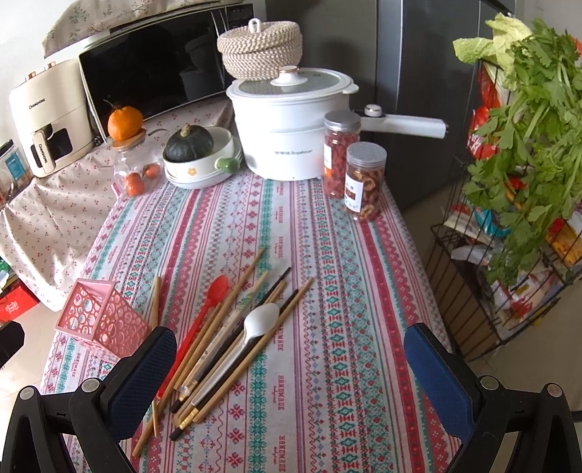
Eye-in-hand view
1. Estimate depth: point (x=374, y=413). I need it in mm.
About 233 mm from the camera.
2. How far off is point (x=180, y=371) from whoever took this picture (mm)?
Roughly 280 mm from the viewpoint.
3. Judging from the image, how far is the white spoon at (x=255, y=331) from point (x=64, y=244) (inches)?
My estimate is 29.3 in.
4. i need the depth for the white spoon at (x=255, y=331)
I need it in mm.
Somewhere near 304 mm.
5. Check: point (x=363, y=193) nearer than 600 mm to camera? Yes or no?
yes
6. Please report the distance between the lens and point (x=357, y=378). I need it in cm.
The camera is 26.8 cm from point (x=357, y=378).
